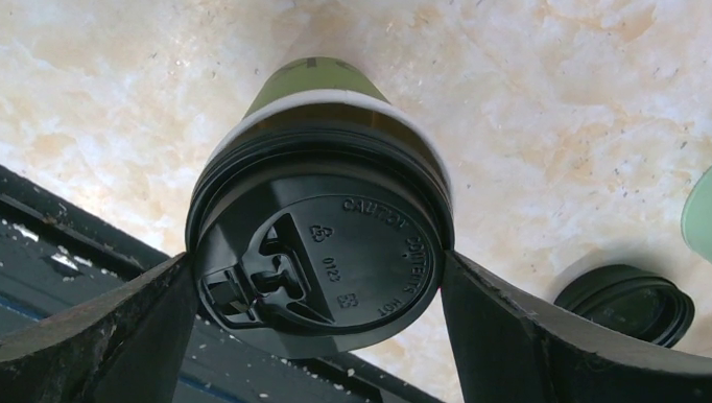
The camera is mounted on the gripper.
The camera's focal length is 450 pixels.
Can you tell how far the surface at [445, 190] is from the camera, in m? 0.147 m
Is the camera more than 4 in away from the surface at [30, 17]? Yes
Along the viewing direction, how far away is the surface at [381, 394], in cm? 38.7 cm
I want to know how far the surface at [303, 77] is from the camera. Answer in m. 0.178 m
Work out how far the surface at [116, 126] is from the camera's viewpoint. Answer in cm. 24.0 cm
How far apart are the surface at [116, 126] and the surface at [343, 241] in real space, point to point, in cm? 17.4 cm
